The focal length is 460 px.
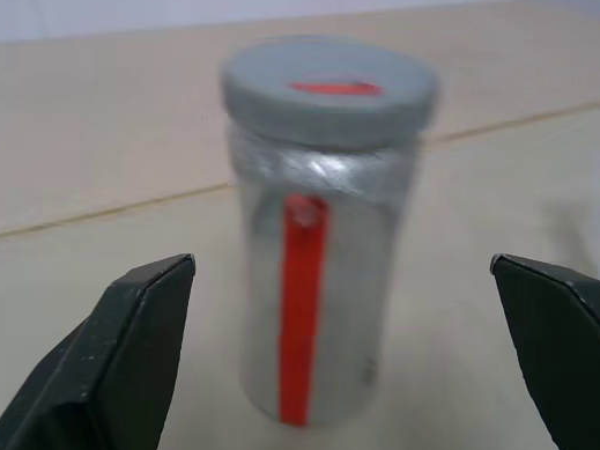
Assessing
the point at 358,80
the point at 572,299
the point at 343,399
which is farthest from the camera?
the point at 343,399

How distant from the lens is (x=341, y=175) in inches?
3.93

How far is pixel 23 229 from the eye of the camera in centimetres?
22.3

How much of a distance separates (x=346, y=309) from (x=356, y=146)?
0.156 feet

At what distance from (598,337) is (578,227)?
0.198 m

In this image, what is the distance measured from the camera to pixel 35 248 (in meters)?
0.212

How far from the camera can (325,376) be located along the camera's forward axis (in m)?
0.134

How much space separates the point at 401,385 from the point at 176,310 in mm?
92

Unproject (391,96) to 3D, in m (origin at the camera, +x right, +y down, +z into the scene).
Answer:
(0.019, -0.027, 0.097)

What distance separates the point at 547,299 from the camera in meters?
0.080

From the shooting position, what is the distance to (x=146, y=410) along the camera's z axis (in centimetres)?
7.1

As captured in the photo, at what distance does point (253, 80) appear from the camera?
0.099 meters

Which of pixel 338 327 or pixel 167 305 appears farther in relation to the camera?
pixel 338 327

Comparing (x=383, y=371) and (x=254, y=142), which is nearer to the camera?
(x=254, y=142)

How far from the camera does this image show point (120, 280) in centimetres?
7.8

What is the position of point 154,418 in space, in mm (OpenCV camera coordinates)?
(-24, 32, 74)

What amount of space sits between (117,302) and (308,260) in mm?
50

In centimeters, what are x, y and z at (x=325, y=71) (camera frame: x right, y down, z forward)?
(0.6, -3.5, 10.5)

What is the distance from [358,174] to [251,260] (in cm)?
4.1

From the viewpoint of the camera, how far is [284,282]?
0.115m

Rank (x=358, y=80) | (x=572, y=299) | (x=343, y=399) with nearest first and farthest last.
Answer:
1. (x=572, y=299)
2. (x=358, y=80)
3. (x=343, y=399)

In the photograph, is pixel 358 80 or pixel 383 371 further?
pixel 383 371

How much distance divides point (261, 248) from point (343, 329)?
3.4 centimetres
